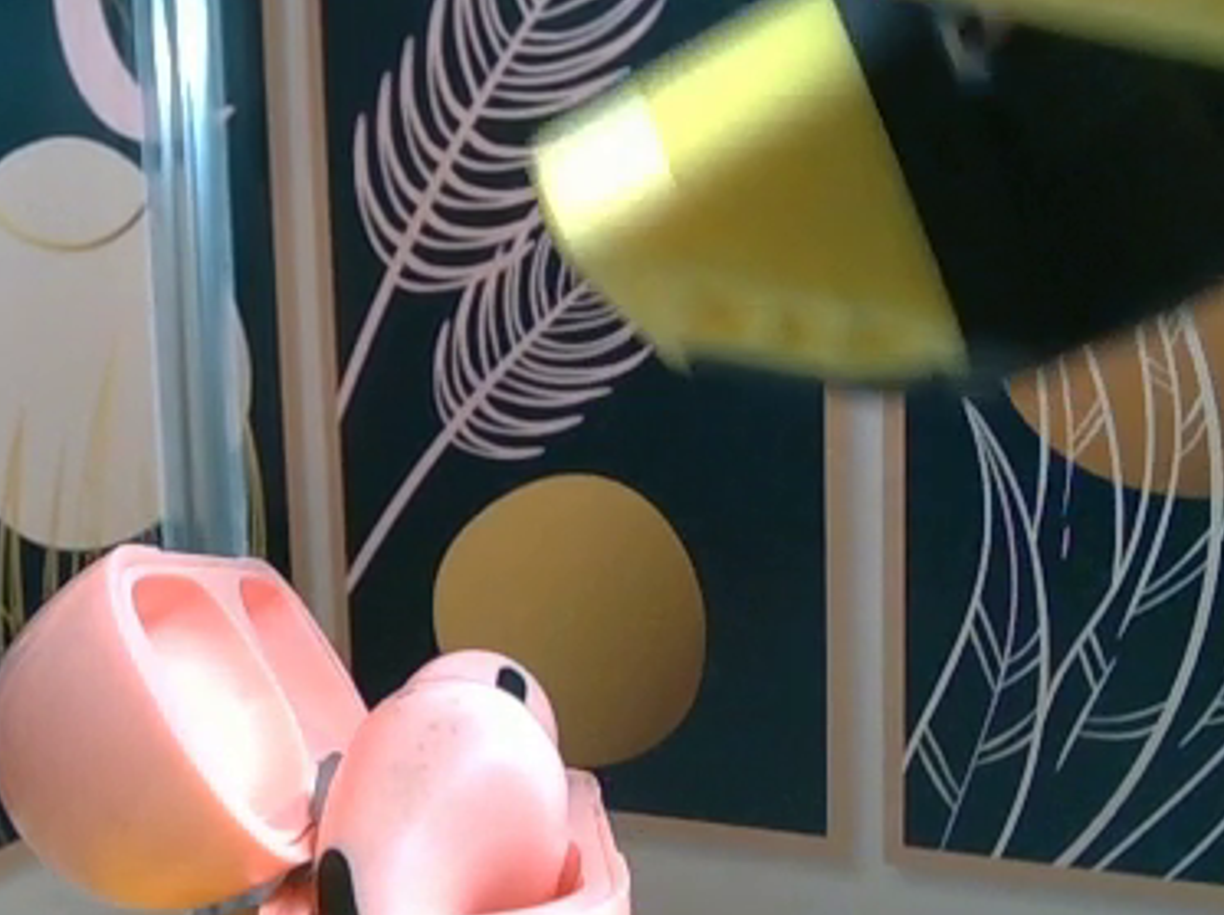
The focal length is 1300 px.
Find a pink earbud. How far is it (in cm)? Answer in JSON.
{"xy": [441, 824], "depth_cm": 7.1}
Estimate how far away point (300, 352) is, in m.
0.850
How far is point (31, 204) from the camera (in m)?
0.758
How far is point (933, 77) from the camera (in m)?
0.190
